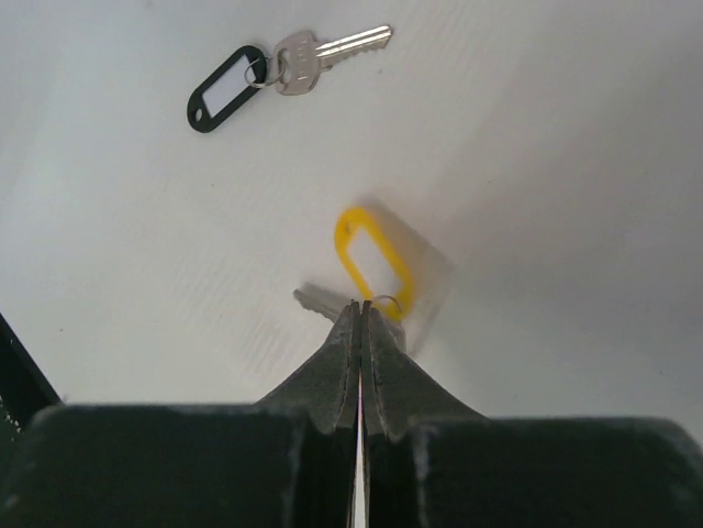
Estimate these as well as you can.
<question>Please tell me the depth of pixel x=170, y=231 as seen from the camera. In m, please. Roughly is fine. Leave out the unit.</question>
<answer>0.23</answer>
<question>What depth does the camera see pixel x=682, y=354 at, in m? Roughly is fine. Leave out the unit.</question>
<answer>0.13</answer>
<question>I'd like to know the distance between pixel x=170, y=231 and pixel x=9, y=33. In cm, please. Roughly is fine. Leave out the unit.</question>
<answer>19</answer>
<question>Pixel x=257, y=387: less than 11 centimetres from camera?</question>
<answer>no</answer>
